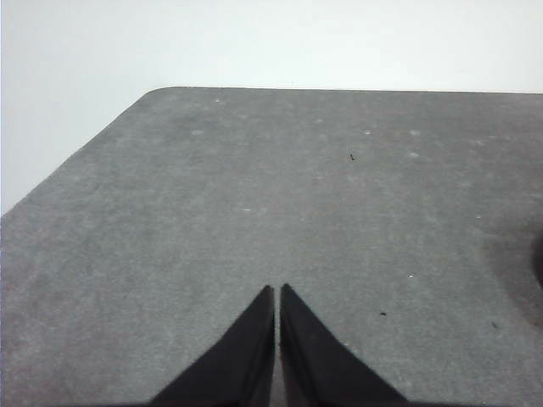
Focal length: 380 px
Taking depth into account, what's the distance between pixel (404, 71) and pixel (242, 187)? In centimetres, please. Just the number.
42.3
How far is pixel (416, 108) from where the picture was taken? In centimetres, please. Just the number.
61.7
Work out whether pixel (247, 327) or pixel (344, 76) is the more distant one.
pixel (344, 76)
Which one is less deep in the scene, pixel (242, 187) or pixel (378, 310)?
pixel (378, 310)
How far apart are pixel (378, 310) and pixel (416, 108) in real space, point to point? In centimetres, please. Just the number.
44.1
